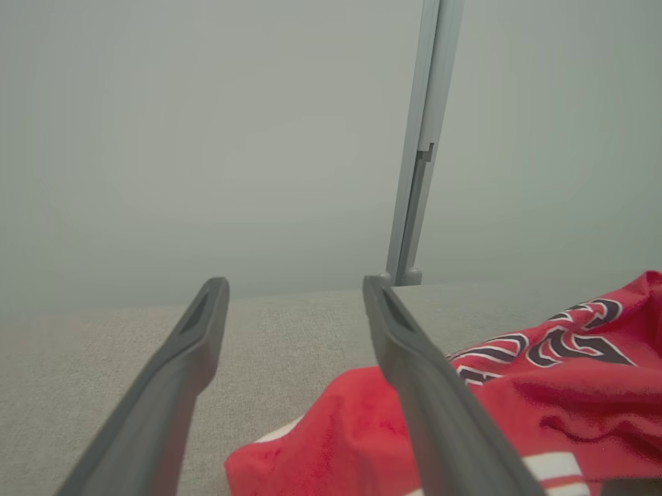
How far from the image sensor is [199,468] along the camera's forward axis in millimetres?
182

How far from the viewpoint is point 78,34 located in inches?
17.15

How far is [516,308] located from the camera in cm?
38.3

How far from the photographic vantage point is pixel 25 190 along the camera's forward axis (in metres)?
0.482

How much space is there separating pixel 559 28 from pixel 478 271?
0.489 meters

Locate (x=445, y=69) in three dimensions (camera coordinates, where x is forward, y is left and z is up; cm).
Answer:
(61.7, -19.9, 31.2)

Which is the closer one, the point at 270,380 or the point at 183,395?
the point at 183,395

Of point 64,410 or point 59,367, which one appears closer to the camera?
point 64,410

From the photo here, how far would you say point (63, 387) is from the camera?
232 millimetres

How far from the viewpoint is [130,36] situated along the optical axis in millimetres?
457

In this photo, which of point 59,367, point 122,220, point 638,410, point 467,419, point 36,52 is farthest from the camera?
point 122,220

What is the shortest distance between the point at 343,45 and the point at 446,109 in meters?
0.224

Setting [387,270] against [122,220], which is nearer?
[122,220]

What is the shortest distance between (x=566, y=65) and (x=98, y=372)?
87.4cm

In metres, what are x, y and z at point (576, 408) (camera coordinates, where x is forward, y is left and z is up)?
(0.170, -0.121, -0.079)

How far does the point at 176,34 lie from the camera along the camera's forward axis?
474mm

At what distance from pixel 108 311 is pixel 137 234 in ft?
0.829

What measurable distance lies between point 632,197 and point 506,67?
0.488m

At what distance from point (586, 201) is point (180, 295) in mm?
909

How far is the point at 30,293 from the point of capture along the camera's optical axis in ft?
1.770

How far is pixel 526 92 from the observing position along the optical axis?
2.202ft

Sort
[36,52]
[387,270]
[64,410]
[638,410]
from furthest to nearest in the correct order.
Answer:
[387,270] > [36,52] > [64,410] > [638,410]

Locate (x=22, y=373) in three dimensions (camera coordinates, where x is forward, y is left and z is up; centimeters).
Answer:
(24.4, 25.1, -10.2)
